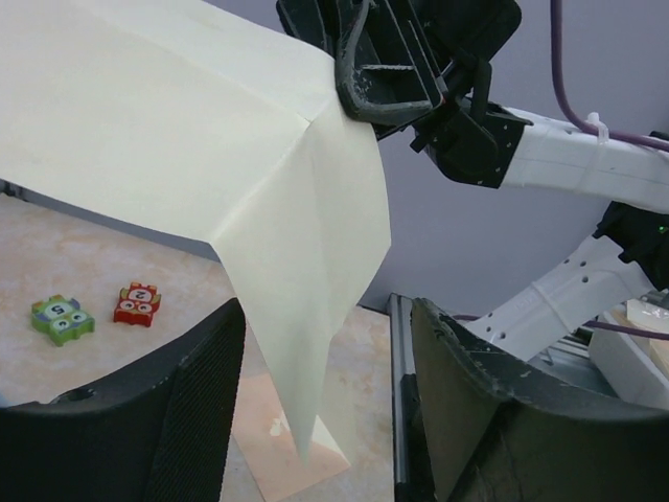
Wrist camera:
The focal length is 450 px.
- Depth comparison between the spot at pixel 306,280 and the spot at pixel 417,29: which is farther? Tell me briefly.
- I'd go with the spot at pixel 417,29.
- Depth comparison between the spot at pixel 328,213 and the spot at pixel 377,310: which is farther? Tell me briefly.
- I'd go with the spot at pixel 377,310.
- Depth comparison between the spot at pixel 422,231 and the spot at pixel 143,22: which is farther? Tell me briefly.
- I'd go with the spot at pixel 422,231.
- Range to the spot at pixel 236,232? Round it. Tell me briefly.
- About 12 centimeters from the camera.
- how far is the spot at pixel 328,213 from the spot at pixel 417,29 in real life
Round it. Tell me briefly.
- It comes to 14 centimeters.
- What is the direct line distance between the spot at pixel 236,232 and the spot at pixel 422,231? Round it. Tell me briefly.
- Looks like 71 centimeters.
